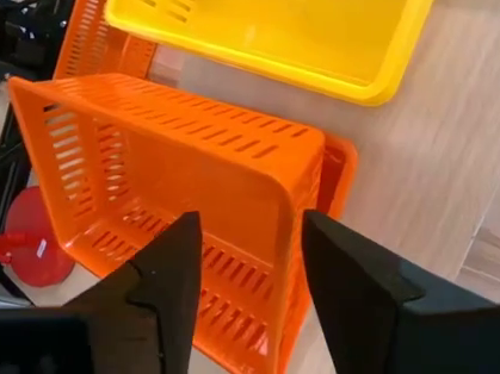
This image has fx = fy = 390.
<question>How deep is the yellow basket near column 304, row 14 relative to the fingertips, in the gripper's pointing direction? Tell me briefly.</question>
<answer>About 13.9 cm, forward only.</answer>
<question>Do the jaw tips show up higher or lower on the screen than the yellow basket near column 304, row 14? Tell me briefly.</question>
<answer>In the picture, the jaw tips appear lower than the yellow basket near column 304, row 14.</answer>
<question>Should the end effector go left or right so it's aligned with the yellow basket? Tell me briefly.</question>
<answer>right</answer>
